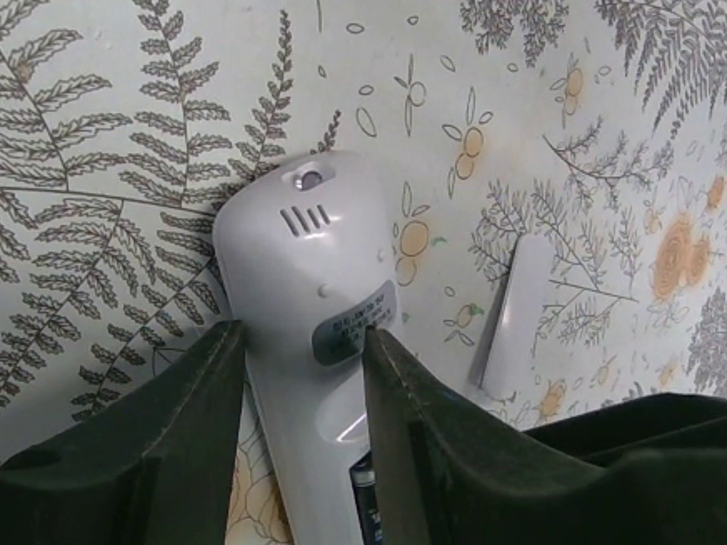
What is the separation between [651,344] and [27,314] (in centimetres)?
32.5

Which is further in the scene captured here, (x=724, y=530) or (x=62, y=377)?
(x=62, y=377)

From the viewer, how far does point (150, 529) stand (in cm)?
6.0

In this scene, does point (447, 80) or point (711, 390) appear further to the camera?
point (711, 390)

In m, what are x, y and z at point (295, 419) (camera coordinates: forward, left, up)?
(0.158, 0.016, -0.035)

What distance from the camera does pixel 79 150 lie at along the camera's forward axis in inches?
4.63

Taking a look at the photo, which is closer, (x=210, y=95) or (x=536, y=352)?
(x=210, y=95)

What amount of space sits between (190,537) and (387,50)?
0.424ft

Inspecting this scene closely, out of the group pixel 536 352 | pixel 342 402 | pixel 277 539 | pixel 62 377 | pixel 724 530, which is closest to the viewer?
pixel 724 530

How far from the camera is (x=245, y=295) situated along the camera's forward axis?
0.142 m

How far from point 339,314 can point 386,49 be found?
7.1 centimetres

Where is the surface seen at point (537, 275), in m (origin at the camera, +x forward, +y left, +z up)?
(0.250, -0.065, -0.001)

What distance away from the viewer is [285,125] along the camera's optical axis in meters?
0.151

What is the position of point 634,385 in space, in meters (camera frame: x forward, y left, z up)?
(0.358, -0.143, -0.060)

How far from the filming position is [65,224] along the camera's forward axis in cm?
11.9

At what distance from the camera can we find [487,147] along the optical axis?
0.210m

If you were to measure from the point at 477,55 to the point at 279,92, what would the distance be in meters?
0.075

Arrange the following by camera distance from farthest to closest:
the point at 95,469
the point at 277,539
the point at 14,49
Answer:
the point at 277,539 > the point at 14,49 > the point at 95,469

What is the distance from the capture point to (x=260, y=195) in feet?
0.458

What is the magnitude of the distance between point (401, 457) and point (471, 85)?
0.470 feet

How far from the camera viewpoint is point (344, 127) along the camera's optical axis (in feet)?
0.537

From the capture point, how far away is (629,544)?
34 millimetres
